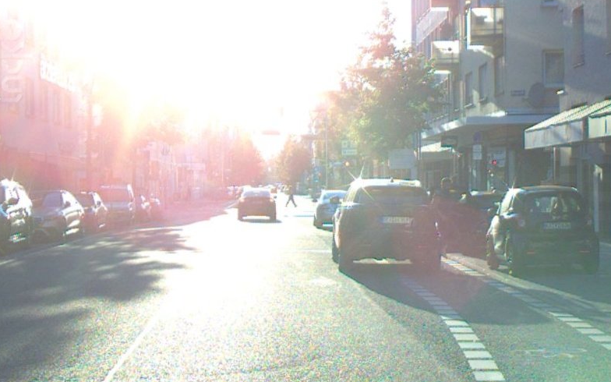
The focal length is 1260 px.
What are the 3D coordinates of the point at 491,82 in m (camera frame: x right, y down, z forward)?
(7.79, -4.36, 52.40)

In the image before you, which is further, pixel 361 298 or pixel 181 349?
pixel 361 298

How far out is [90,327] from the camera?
47.1 ft

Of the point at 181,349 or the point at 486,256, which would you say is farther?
the point at 486,256

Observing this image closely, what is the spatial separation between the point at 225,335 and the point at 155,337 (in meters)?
0.72

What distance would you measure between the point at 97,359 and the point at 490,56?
140 feet

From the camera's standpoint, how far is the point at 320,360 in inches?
446

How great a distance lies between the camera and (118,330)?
547 inches

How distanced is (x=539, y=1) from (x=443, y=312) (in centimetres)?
3423

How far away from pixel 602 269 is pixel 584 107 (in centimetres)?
1306

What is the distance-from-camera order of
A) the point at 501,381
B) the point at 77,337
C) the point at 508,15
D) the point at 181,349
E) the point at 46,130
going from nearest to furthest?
the point at 501,381 < the point at 181,349 < the point at 77,337 < the point at 508,15 < the point at 46,130

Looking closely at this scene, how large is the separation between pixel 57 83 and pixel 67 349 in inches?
2052

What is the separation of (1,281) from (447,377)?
13530mm

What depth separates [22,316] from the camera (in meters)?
15.9

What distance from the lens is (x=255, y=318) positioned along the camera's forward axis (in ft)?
50.0

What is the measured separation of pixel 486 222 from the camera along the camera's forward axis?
29.0 m

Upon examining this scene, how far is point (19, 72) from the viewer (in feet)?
165

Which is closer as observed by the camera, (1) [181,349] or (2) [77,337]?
(1) [181,349]

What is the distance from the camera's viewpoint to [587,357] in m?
11.6

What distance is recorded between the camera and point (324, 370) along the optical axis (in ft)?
36.0

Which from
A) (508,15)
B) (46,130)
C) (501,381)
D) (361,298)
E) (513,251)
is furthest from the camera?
(46,130)

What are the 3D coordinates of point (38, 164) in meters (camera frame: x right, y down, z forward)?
(-11.15, -1.09, 53.48)

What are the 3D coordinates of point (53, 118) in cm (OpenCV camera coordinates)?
(-1228, -341, 6239)
